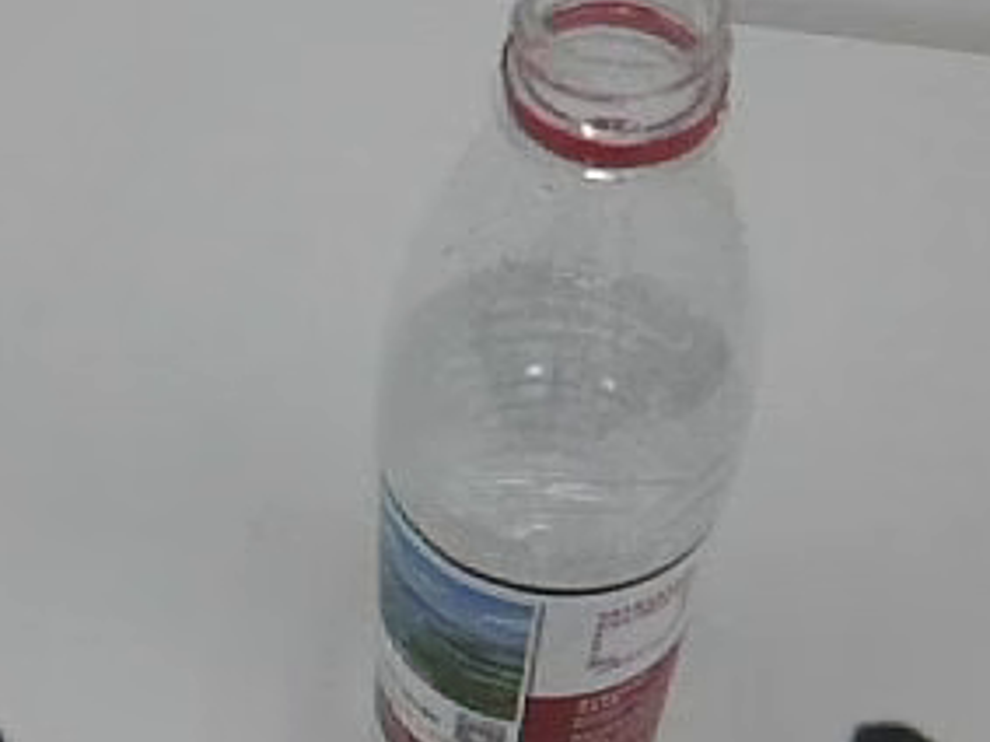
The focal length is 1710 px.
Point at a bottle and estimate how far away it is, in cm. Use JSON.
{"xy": [571, 320], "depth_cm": 26.4}
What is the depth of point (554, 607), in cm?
30.0
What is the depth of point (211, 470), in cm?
46.5
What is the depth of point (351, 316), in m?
0.50
